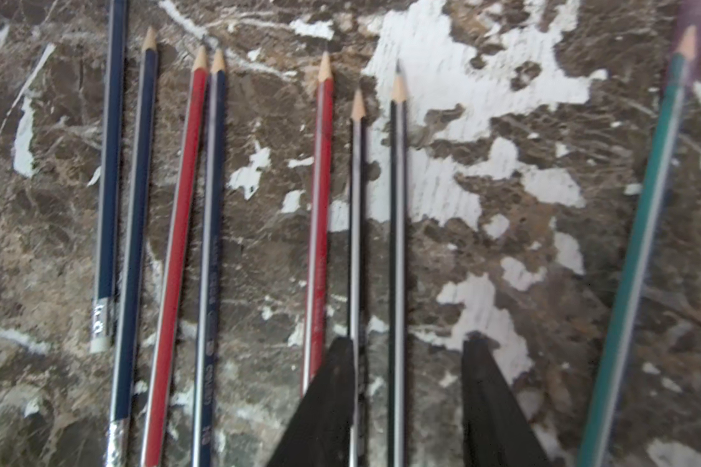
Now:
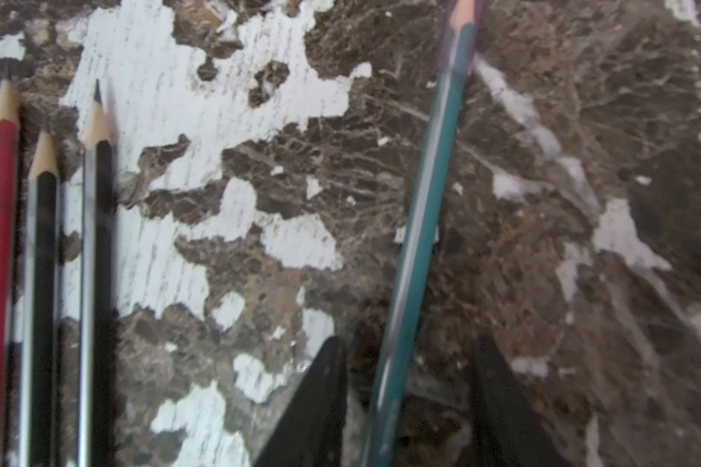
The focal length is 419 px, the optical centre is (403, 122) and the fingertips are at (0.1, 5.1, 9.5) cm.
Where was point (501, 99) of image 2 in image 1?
out of view
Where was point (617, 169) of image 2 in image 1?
out of view
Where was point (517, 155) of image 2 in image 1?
out of view
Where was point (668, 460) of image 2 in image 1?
out of view
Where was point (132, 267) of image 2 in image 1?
[421, 190]
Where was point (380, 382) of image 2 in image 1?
[624, 288]
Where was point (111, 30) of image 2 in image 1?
[401, 26]
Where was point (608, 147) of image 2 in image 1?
out of view
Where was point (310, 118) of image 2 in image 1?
[559, 103]
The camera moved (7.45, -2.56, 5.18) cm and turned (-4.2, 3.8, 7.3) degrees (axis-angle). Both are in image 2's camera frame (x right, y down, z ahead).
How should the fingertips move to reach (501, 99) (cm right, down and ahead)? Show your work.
Match in image 1: out of view, so can't triangulate
Depth by eye ~ 10.9 cm
Right of the camera = (x - centre x) * depth / focal length = (501 - 403) * 10.9 / 419 = 2.5 cm
Down from the camera = (y - centre y) * depth / focal length = (99 - 122) * 10.9 / 419 = -0.6 cm
From the fingertips = (right, down, depth) - fingertips = (2.5, -0.6, 10.9) - (0.1, 5.1, 9.5) = (2.4, -5.7, 1.4) cm
If I closed now, would that point be between the fingertips? no
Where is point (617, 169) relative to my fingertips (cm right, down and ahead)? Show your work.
Match in image 1: out of view, so can't triangulate
Depth by eye ~ 10.1 cm
Right of the camera = (x - centre x) * depth / focal length = (617 - 403) * 10.1 / 419 = 5.2 cm
Down from the camera = (y - centre y) * depth / focal length = (169 - 122) * 10.1 / 419 = 1.1 cm
From the fingertips = (right, down, depth) - fingertips = (5.2, 1.1, 10.1) - (0.1, 5.1, 9.5) = (5.1, -4.0, 0.6) cm
If I closed now, would that point be between the fingertips? no
